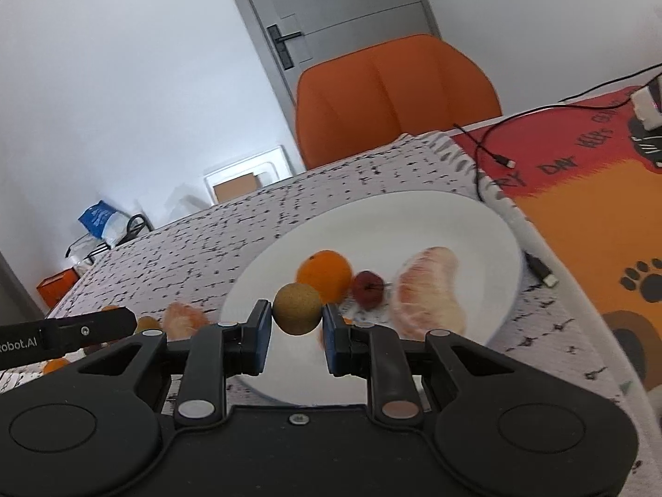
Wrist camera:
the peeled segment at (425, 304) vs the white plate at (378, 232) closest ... The peeled segment.
